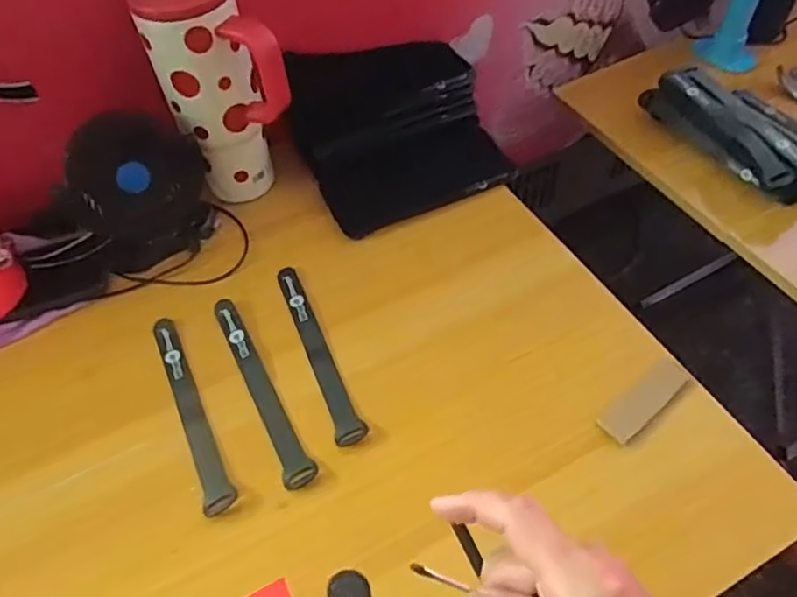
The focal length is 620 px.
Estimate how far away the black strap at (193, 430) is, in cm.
50.3
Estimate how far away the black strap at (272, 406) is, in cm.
50.9
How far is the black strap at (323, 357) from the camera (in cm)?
53.2
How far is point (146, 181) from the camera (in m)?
0.54
